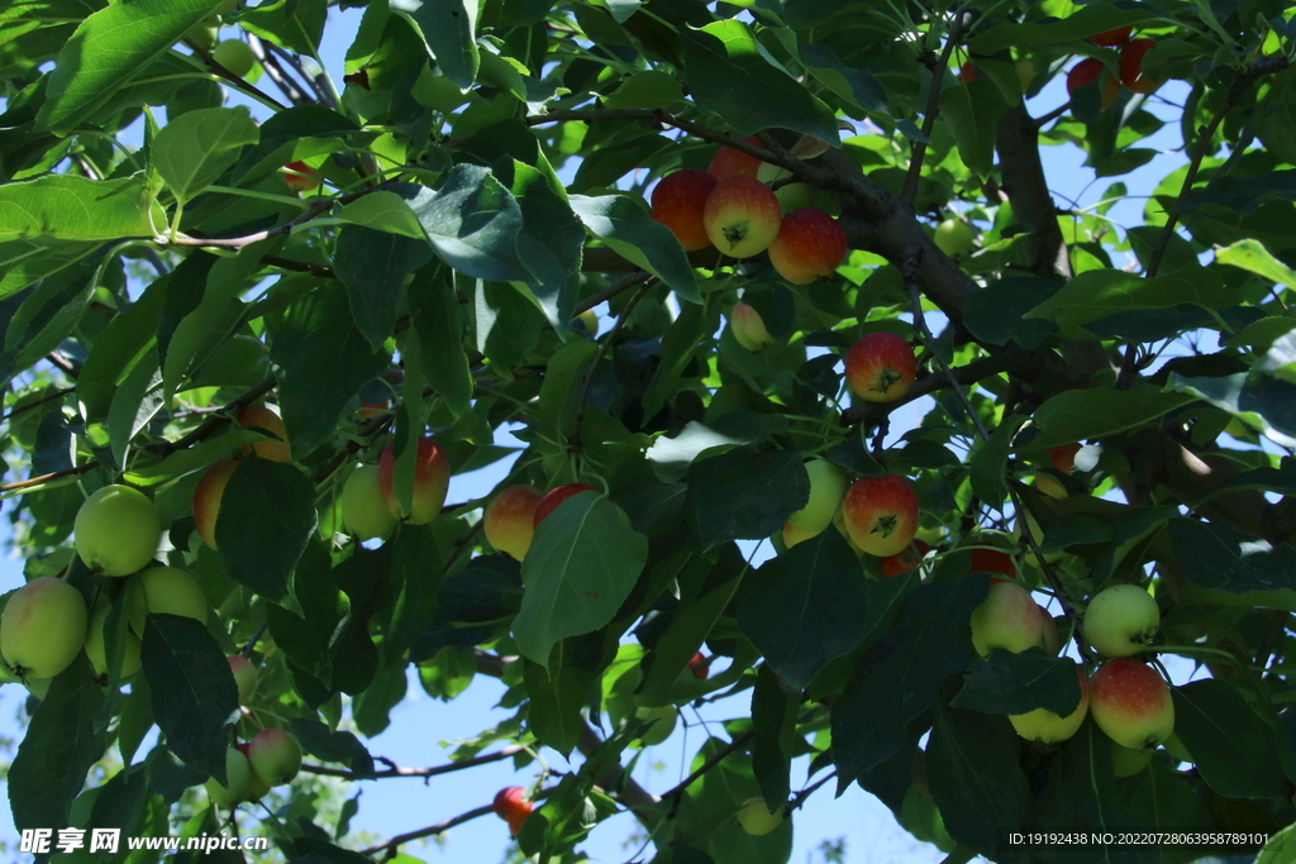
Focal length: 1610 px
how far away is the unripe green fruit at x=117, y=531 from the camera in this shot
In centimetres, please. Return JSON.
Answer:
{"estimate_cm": 63.2}
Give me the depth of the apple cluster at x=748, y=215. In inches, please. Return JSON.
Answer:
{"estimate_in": 28.0}
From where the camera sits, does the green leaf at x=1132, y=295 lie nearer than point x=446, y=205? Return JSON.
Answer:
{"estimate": false}
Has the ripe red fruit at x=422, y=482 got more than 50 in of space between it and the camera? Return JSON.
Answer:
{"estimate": false}
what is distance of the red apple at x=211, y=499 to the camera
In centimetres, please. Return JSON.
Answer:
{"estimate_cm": 68.7}
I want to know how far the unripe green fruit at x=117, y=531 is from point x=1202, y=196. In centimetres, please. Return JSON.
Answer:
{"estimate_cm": 51.6}
